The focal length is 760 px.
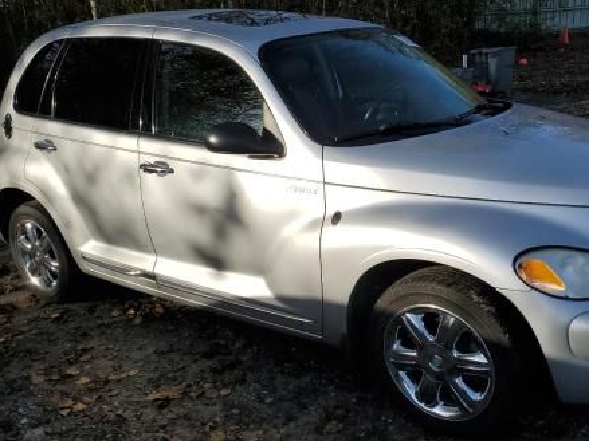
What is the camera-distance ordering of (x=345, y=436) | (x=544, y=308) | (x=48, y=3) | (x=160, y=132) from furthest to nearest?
1. (x=48, y=3)
2. (x=160, y=132)
3. (x=345, y=436)
4. (x=544, y=308)

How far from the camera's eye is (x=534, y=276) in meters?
2.98

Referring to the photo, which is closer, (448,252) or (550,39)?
(448,252)

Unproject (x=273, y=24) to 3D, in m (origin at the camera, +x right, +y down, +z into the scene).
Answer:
(-0.12, -1.11, 4.36)

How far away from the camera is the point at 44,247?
5275 mm

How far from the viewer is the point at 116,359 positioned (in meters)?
4.51

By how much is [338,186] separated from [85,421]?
5.65ft

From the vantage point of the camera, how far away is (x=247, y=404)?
3.88 m

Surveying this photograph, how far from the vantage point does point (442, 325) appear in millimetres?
3257

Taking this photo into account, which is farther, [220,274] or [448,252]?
[220,274]

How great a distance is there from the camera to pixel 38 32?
11728 mm

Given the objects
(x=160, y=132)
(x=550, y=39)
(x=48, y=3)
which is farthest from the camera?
(x=550, y=39)

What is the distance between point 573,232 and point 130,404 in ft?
7.77

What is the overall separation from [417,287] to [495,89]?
7.76 metres

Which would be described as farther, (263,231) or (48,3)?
(48,3)

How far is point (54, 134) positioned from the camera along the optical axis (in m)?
4.89

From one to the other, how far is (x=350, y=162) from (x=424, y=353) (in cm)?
94

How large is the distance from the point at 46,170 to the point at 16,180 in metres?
0.34

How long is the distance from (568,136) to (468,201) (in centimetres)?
89

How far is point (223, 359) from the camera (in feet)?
14.3

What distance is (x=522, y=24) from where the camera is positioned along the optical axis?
80.6 ft

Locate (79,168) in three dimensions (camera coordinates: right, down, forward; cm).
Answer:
(-130, -32, 473)

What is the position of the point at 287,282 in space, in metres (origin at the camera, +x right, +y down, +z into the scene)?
(-0.03, 0.31, 3.78)
